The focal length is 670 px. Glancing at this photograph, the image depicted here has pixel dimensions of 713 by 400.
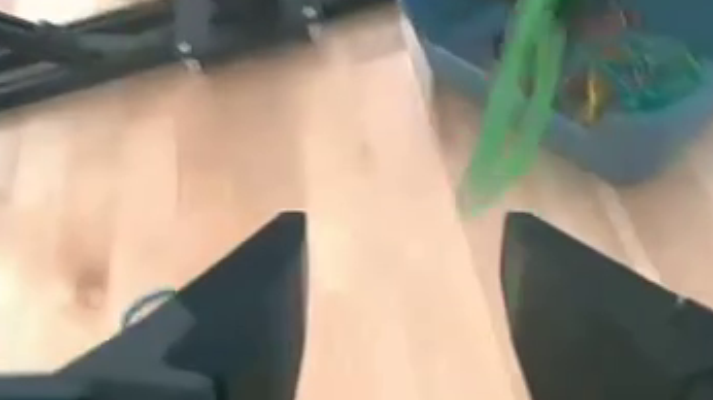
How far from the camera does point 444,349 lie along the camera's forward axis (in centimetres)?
37.7

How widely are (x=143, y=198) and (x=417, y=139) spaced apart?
20.3 cm

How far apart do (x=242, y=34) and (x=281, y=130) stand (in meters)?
0.097

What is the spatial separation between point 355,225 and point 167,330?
1.199 ft

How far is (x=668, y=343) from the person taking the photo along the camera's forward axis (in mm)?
68

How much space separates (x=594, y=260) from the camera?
0.296 feet

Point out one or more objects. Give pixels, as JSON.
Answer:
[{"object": "band", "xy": [524, 79]}, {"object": "bin", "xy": [650, 112]}]

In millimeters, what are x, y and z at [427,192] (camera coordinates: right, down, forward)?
(46, -5, 437)

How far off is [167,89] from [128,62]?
4.8cm

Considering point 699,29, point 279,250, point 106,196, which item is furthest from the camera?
point 106,196

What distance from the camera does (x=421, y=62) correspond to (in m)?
0.501

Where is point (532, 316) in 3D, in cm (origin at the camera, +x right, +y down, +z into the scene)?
(2.4, 1.6, 9.5)

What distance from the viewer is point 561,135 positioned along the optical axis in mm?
399

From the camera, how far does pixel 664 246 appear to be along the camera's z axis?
1.256 feet

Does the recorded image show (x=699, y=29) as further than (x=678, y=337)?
Yes

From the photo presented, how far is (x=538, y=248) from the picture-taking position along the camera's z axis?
9.5 centimetres

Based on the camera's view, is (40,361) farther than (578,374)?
Yes

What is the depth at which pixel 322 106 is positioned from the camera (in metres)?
0.500
